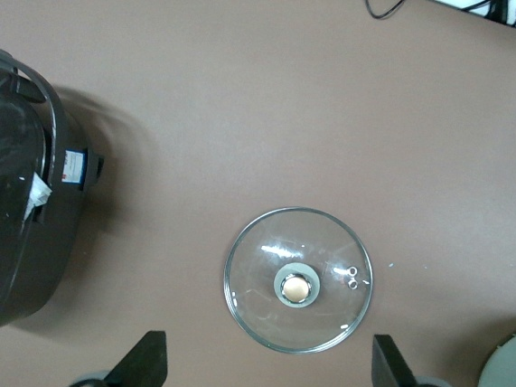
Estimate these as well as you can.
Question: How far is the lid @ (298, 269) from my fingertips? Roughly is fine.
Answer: 0.37 meters

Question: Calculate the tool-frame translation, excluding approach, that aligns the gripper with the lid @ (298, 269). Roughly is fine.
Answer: 0.02 meters right, 0.04 meters down

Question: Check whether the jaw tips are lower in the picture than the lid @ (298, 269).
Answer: yes

